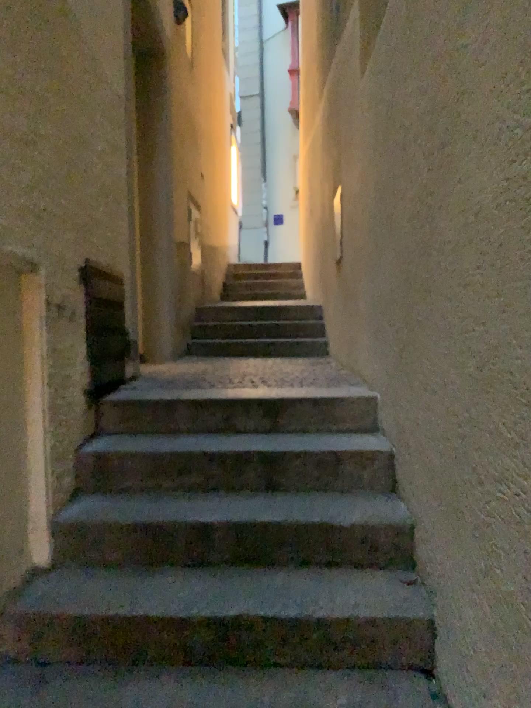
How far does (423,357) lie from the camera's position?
6.28ft

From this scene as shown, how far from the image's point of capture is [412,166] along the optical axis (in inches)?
80.2

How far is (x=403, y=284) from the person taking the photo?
7.26ft

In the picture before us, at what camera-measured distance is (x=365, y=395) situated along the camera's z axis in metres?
2.83

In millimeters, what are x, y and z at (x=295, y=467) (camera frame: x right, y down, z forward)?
(133, 512, 2506)

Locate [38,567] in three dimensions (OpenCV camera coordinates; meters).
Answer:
(-0.80, 0.79, 2.12)

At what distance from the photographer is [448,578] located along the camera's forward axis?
5.31 feet

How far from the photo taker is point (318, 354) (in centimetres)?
495

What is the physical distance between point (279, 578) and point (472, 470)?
92cm

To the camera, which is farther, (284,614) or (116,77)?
(116,77)

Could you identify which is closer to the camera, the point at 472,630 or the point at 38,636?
the point at 472,630

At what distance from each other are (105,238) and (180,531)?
158 cm

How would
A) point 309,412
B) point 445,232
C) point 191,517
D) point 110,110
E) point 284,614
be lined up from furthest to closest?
point 110,110
point 309,412
point 191,517
point 284,614
point 445,232

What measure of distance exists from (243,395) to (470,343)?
1.60 meters

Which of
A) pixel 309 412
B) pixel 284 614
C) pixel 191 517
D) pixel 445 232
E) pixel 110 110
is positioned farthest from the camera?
pixel 110 110

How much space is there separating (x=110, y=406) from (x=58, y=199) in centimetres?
106

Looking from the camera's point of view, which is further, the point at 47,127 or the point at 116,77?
the point at 116,77

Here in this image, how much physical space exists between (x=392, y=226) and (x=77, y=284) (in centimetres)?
133

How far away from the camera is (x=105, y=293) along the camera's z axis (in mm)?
2953

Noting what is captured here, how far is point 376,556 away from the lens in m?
2.08

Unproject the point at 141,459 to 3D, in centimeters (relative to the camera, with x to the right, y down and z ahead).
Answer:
(-53, 48, 255)

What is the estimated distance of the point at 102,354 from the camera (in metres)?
2.92

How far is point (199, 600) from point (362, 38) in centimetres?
276
